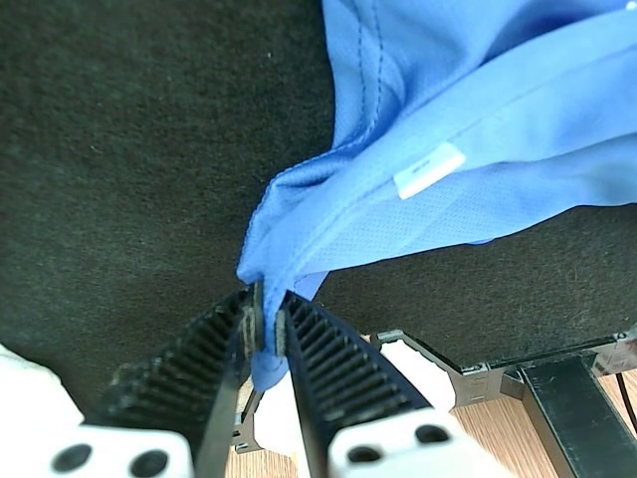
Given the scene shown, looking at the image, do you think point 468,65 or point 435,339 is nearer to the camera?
point 468,65

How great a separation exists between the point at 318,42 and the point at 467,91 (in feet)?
0.149

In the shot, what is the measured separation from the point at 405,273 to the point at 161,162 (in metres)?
0.117

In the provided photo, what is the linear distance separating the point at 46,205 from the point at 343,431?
0.132m

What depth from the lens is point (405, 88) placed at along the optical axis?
0.442ft

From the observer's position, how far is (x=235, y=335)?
4.34 inches

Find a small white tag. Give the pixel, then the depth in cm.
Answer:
(428, 166), 13.8 cm

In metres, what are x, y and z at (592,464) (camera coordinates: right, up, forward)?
(0.147, -0.122, 0.239)

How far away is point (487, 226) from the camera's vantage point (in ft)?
0.567

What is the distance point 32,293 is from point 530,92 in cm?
19.7

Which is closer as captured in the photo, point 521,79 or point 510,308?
point 521,79

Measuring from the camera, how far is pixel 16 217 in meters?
0.158

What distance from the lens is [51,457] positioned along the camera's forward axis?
0.070 metres

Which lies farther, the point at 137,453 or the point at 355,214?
the point at 355,214

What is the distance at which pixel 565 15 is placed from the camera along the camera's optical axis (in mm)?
131

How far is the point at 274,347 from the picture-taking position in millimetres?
132

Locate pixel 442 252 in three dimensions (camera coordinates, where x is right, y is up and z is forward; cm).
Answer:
(5.6, -0.8, 20.2)

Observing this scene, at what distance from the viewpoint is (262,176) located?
0.159 meters
